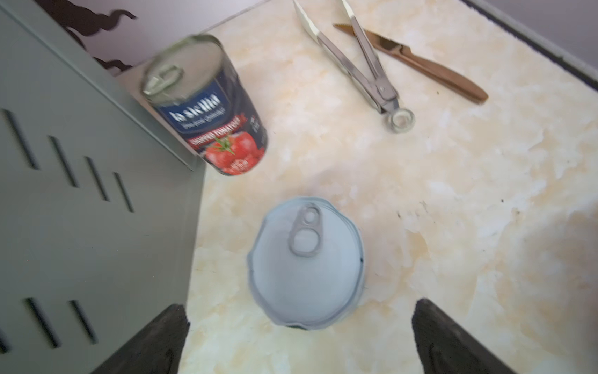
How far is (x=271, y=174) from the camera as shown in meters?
0.252

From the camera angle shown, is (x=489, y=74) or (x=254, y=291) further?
(x=489, y=74)

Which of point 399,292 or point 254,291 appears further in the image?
point 399,292

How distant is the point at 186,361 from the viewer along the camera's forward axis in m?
0.195

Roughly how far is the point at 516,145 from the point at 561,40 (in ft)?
0.639

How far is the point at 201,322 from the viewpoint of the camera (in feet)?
0.674

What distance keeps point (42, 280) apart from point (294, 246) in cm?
13.1

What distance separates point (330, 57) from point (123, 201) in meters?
0.274

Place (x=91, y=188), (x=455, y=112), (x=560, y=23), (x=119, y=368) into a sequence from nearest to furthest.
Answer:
(x=119, y=368) < (x=91, y=188) < (x=455, y=112) < (x=560, y=23)

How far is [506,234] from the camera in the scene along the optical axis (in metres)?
0.180

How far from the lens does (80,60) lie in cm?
15.1

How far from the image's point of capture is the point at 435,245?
0.615 feet

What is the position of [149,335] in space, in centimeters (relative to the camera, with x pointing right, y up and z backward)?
(-4.7, -4.4, -7.6)

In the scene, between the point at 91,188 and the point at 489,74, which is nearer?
the point at 91,188

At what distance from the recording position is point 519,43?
24.5cm

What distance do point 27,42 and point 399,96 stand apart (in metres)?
0.274

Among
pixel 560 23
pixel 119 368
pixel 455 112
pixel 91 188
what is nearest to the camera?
pixel 119 368

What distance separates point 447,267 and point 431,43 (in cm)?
24.0

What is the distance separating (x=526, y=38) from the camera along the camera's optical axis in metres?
0.295

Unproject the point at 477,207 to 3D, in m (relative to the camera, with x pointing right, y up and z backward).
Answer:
(0.145, -0.015, -0.192)

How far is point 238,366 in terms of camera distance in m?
0.186

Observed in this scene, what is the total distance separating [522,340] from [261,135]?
254 millimetres

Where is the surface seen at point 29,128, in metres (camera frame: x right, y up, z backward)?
(-0.142, 0.029, -0.122)
